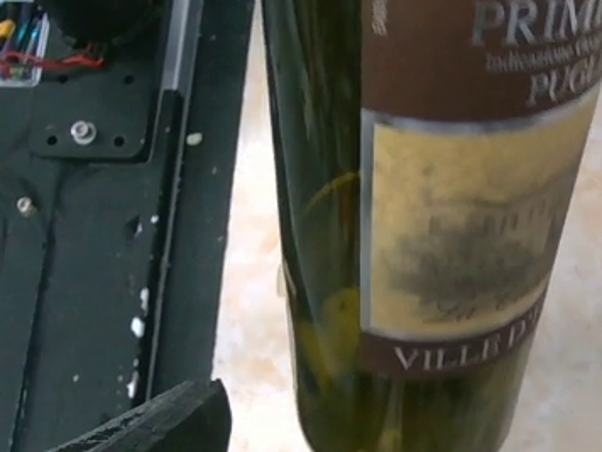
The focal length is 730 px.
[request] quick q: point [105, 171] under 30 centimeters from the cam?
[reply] No.
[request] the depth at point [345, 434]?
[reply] 20.6 centimeters.
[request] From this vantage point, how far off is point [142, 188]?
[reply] 46.0 centimeters.
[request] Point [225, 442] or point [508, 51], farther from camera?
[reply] Point [225, 442].
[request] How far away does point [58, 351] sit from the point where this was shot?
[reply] 43.5 centimeters.
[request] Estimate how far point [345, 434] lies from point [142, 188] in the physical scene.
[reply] 28.5 centimeters.
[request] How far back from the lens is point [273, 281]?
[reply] 42.5 centimeters.
